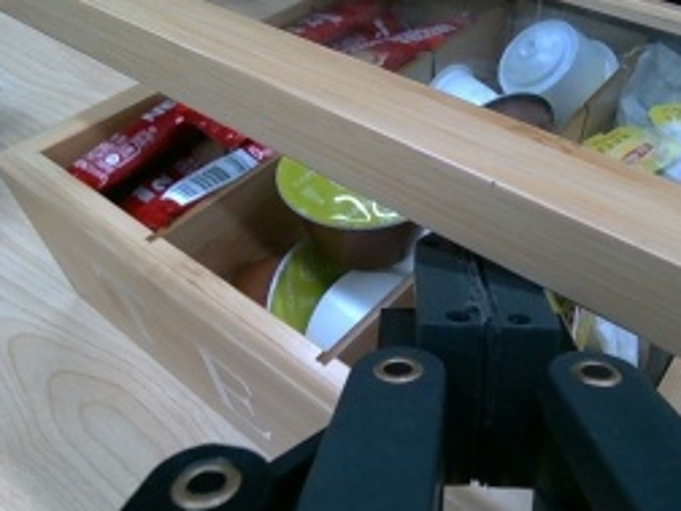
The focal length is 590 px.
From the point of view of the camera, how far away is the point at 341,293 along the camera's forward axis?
0.183m

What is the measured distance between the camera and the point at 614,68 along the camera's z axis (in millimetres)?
240

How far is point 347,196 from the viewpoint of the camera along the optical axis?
0.171m

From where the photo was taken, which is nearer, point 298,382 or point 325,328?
point 298,382

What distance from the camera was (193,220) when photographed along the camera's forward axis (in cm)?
18.8

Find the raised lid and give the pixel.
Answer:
(493, 166)

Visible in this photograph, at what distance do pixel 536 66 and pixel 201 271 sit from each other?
0.160 metres

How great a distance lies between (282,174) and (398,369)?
0.388ft

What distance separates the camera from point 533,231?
0.082 metres

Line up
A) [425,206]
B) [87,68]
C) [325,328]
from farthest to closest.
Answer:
[87,68] > [325,328] > [425,206]

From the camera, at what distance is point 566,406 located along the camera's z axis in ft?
0.211

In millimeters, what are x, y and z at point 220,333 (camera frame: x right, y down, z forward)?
(-30, 20, 157)

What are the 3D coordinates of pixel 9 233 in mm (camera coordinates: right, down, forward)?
(-158, -10, 304)

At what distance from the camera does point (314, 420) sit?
0.146 meters

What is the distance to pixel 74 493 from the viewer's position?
207mm

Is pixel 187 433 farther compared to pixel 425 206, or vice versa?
pixel 187 433

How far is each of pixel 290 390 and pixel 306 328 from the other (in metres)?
0.043

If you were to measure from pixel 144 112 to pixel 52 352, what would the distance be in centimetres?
10.3
